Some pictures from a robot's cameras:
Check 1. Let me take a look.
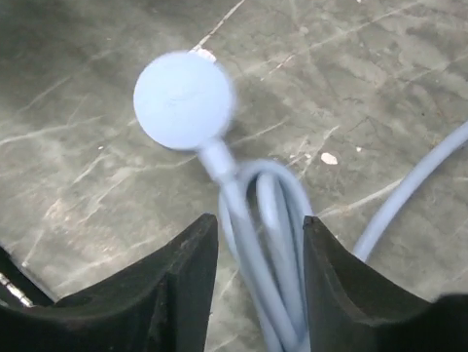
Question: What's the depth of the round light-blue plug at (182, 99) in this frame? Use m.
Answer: 0.154 metres

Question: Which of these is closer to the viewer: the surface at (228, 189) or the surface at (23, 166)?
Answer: the surface at (228, 189)

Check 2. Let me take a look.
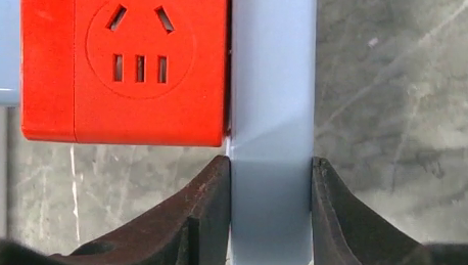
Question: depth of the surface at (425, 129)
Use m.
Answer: 0.172 metres

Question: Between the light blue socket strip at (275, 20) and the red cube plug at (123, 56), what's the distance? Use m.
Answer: 0.045 metres

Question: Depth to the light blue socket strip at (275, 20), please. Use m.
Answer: 0.131 metres

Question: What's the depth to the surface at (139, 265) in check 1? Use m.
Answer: 0.099 metres

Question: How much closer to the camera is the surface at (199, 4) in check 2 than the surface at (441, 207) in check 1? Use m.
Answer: 0.073 metres

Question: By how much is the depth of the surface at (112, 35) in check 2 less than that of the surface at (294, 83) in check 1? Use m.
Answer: 0.076 metres

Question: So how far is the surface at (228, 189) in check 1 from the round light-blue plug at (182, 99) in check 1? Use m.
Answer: 0.041 metres

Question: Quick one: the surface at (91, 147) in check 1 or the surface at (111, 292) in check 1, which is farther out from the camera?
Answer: the surface at (91, 147) in check 1

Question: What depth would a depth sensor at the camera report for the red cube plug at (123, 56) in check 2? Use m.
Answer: 0.130 metres

